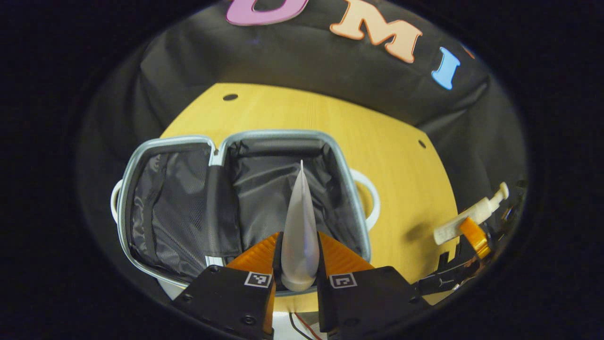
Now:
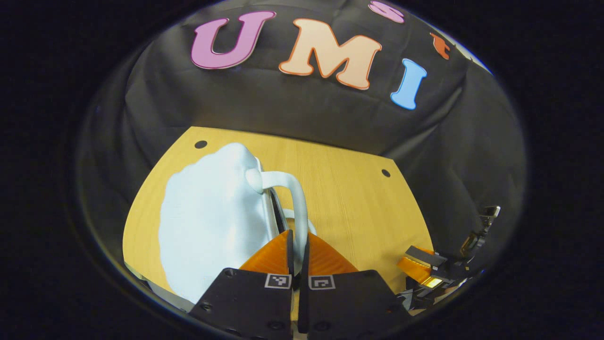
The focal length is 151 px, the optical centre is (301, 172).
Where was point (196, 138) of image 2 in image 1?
[225, 91]
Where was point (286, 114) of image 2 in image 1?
[331, 72]
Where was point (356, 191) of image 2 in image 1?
[400, 157]
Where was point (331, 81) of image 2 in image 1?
[380, 49]
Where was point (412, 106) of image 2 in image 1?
[449, 86]
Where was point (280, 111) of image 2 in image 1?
[325, 69]
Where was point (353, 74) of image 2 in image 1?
[400, 48]
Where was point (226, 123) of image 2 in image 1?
[260, 79]
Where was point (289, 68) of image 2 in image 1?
[341, 30]
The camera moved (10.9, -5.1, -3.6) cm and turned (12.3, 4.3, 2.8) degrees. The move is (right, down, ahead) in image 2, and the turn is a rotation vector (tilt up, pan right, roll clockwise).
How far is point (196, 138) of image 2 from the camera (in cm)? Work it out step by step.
Same point in image 1: (225, 91)
Lens distortion: too large to triangulate
Depth by eye ≈ 51.6 cm
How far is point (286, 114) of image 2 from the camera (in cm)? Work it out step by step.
Same point in image 1: (331, 72)
Lens distortion: too large to triangulate
Depth by eye ≈ 52.2 cm
